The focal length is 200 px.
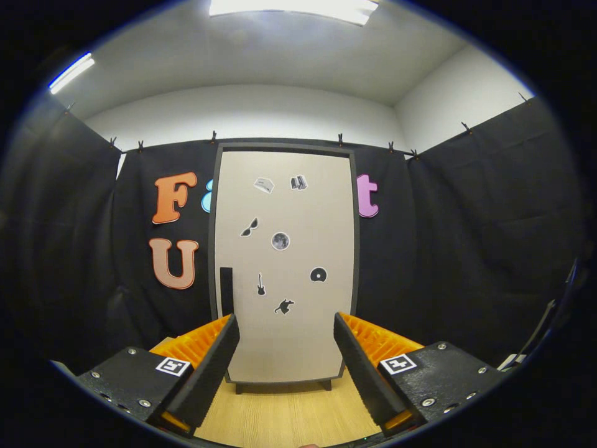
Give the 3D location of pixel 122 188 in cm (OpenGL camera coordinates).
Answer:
(-89.3, 22.2, -74.0)

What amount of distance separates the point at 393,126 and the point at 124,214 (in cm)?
169.7

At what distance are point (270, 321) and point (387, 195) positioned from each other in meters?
0.844

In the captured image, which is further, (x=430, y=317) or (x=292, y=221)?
(x=430, y=317)

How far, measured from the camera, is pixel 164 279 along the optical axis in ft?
2.400

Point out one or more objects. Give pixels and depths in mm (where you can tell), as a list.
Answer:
- bright light panel (292, 9)
- shoe cabinet door (286, 267): 316 mm
- small square black-and-white marker (174, 366): 55 mm
- slim black handle (226, 291)
- light wooden floor (289, 414)
- white wall (258, 112): 984 mm

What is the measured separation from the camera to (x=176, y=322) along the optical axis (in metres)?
0.711

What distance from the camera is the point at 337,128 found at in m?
1.051

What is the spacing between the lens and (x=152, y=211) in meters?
0.759

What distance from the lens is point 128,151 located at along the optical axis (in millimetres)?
769

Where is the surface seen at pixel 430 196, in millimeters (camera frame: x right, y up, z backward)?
(671, 168, -877)

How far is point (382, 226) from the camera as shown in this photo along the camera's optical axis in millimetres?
887

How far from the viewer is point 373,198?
0.897 meters

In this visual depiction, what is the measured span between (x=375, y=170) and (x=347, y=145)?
0.634 feet

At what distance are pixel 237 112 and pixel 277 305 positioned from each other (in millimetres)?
1134

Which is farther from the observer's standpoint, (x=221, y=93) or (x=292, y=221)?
(x=221, y=93)

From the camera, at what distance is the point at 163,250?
2.456 ft

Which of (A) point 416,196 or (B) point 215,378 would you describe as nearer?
(B) point 215,378
